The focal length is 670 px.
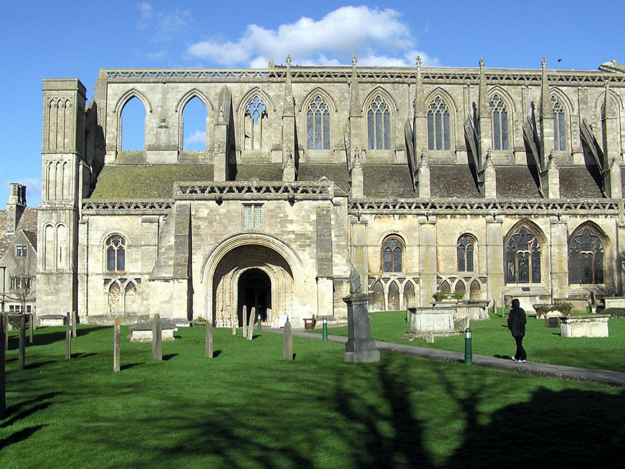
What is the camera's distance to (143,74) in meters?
46.7

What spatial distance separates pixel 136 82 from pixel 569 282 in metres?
31.7

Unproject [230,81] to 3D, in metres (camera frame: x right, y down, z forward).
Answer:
(-5.76, -10.74, 46.64)

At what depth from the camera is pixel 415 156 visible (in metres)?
43.3

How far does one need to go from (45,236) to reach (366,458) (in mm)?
34994

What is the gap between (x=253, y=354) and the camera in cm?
1876

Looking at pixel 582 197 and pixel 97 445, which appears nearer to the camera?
pixel 97 445

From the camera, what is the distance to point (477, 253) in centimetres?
4025

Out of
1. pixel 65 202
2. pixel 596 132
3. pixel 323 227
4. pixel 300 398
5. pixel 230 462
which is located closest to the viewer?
pixel 230 462

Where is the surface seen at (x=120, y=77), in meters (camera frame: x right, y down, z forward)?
(-13.48, -11.01, 46.76)

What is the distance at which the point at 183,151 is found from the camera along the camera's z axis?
45746mm

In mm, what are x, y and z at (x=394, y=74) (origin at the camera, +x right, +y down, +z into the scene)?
(5783, -11361, 47139)

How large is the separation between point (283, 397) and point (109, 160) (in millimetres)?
36319

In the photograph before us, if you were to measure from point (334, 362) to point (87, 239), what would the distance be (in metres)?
26.9

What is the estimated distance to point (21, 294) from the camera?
49816mm

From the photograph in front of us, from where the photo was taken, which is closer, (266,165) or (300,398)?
(300,398)

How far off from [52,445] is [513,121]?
1699 inches

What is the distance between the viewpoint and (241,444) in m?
8.83

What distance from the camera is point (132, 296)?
3919 cm

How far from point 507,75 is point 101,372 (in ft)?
131

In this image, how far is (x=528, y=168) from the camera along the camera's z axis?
45.1 metres

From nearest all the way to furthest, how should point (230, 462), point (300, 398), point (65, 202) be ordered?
point (230, 462) → point (300, 398) → point (65, 202)

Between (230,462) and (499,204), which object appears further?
(499,204)
